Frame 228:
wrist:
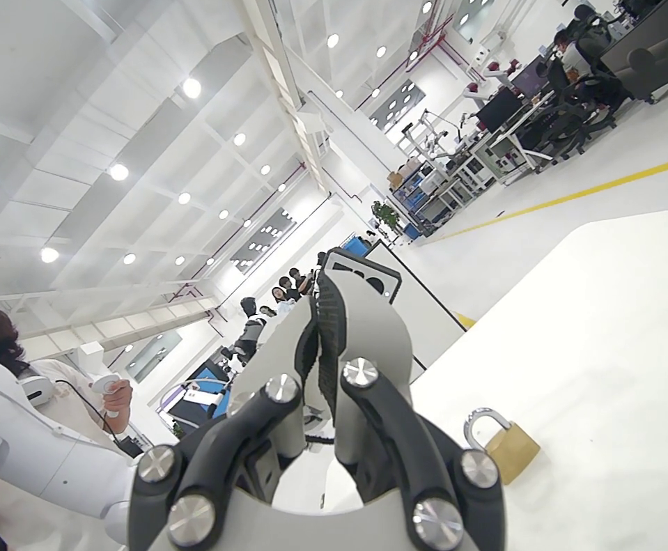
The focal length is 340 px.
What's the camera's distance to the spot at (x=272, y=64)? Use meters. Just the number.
3.94
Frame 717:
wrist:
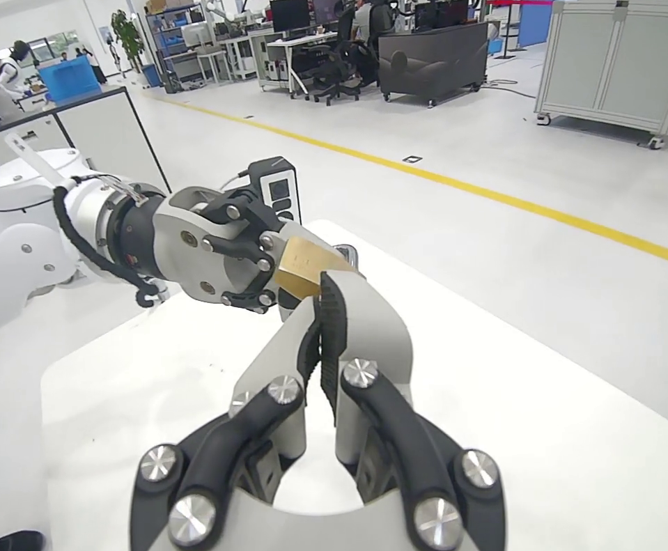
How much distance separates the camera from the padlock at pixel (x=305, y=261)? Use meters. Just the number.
0.18
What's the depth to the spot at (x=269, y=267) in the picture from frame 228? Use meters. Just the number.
6.21
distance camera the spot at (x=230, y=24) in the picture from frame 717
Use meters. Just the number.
5.46
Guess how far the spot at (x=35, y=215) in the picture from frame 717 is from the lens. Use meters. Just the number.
0.21
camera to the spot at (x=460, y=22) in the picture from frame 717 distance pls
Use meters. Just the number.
3.60
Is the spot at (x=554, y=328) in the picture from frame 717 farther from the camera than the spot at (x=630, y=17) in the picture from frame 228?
No
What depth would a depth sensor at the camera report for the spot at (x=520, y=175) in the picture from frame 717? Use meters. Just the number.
2.25
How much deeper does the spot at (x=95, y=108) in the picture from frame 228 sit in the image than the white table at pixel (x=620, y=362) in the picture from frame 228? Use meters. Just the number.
2.53
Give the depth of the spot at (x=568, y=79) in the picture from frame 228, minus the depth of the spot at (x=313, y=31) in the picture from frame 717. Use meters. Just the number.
-0.69
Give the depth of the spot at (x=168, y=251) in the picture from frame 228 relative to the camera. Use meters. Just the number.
5.61
